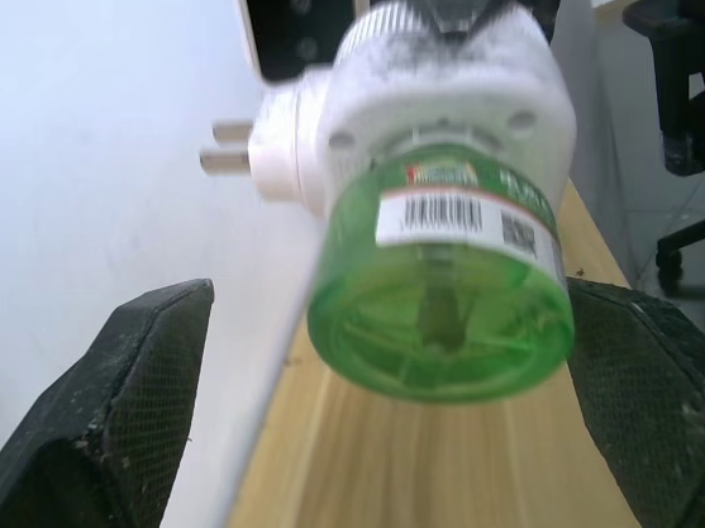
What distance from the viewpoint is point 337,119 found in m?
0.10

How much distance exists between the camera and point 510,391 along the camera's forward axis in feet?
0.30

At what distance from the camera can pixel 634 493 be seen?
0.245 ft

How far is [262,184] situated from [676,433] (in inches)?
3.63

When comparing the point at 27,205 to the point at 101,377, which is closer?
the point at 101,377

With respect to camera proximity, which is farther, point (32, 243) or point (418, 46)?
point (32, 243)

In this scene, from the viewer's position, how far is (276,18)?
187 mm

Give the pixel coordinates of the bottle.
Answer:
(442, 285)

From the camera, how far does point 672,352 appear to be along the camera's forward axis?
69mm

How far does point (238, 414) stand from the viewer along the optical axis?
384 millimetres

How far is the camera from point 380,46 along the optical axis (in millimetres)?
99

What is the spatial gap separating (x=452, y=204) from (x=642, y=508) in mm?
52

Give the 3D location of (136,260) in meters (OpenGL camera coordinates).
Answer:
(-0.145, 0.003, -0.330)

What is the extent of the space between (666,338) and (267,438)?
34.0 cm

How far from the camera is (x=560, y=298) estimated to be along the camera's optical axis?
3.06 inches

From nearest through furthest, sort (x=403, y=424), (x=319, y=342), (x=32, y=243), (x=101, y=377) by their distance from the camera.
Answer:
1. (x=101, y=377)
2. (x=319, y=342)
3. (x=32, y=243)
4. (x=403, y=424)

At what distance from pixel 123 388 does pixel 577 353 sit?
7.5 cm

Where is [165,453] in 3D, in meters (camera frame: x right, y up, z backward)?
(-0.028, -0.028, -0.073)
